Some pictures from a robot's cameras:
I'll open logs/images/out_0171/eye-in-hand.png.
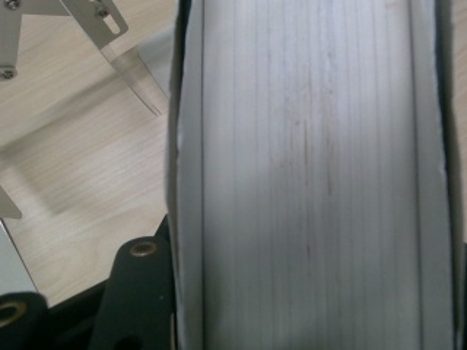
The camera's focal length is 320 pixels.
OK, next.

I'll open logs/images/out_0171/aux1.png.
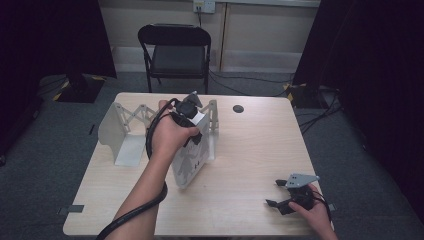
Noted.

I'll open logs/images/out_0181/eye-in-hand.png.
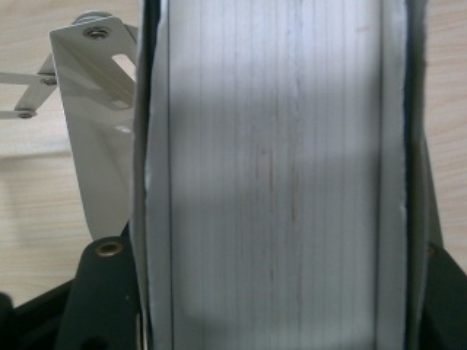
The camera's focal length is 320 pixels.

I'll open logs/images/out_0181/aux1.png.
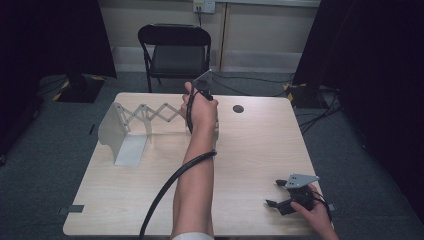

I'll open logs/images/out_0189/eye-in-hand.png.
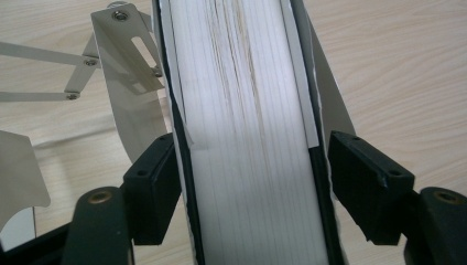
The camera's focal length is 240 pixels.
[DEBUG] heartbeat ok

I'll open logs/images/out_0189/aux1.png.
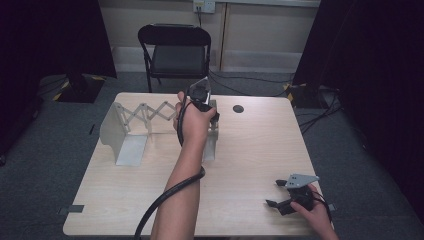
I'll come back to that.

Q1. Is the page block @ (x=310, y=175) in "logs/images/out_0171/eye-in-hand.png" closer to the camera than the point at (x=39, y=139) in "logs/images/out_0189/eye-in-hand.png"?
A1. Yes.

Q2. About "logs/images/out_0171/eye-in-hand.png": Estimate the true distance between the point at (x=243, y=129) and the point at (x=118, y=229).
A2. About 0.246m.

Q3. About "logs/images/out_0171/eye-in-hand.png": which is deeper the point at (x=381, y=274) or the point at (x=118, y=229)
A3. The point at (x=118, y=229).

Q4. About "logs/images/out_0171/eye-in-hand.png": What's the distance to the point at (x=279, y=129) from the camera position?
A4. About 0.062m.

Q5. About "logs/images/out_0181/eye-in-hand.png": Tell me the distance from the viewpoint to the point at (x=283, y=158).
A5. About 0.061m.

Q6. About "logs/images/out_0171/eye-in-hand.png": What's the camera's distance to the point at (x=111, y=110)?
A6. About 0.289m.

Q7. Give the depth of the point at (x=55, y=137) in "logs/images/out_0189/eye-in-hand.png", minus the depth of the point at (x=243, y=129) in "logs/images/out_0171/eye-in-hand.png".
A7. 0.203m.

